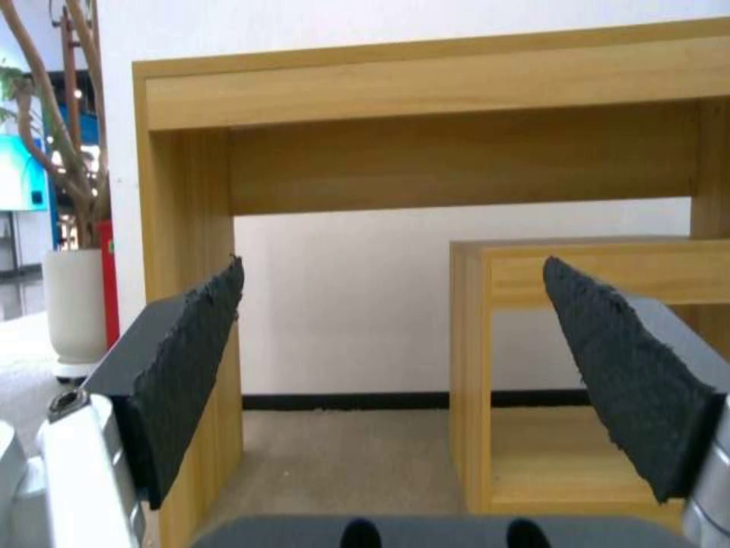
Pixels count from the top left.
[INFO] the spot at pixel [350, 391] depth value (cm): 133
[INFO] the spot at pixel [566, 394] range from camera (cm): 127
[INFO] depth of the spot at pixel [442, 319] (cm): 130
[INFO] the spot at pixel [344, 180] distance from viewpoint (cm): 102
[INFO] the spot at pixel [371, 217] or the spot at pixel [445, 455] farther away: spot at pixel [371, 217]
